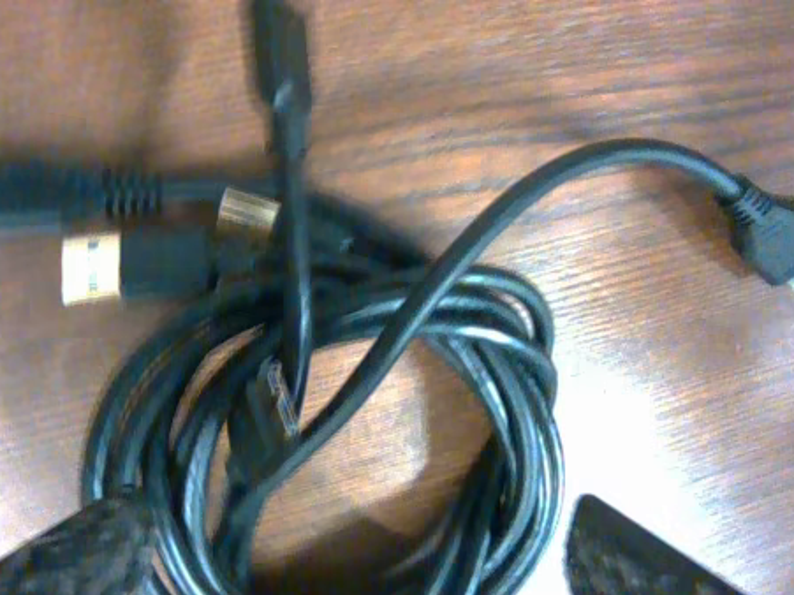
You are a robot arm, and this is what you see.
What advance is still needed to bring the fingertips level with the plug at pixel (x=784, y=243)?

89 millimetres.

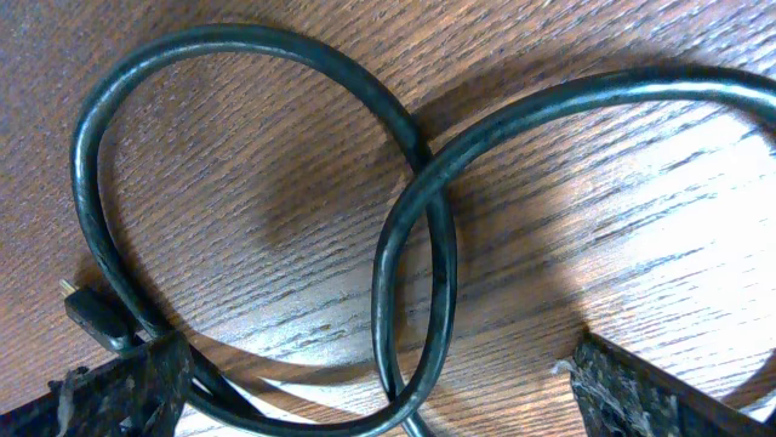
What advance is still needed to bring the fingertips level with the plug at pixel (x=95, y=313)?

26 millimetres.

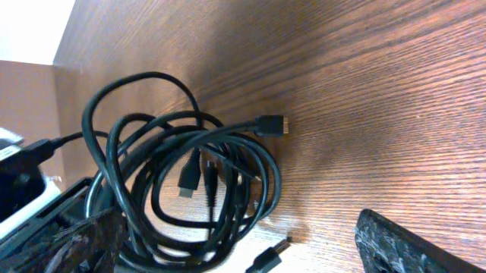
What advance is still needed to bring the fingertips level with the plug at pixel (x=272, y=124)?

96 millimetres.

